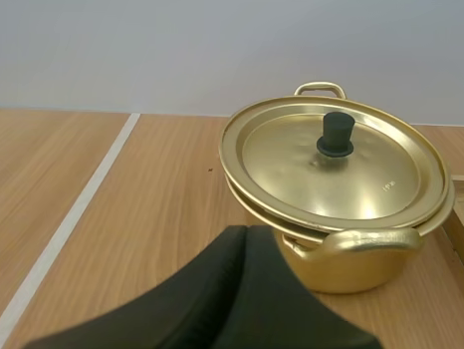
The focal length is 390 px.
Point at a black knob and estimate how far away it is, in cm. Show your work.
Position in the image: (334, 145)
Edge pixels: (334, 157), (337, 112)
Apparent span = √((337 − 334)² + (157 − 112)²) = 45 px
True span ≈ 3.3 cm
Distance = focal length × true span ÷ apparent span = 390 × 3.3 ÷ 45 = 28.6 cm
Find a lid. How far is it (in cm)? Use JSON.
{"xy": [329, 165], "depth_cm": 27.5}
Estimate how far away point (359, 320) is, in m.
0.256
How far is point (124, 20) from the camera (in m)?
0.422
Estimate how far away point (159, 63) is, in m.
0.451
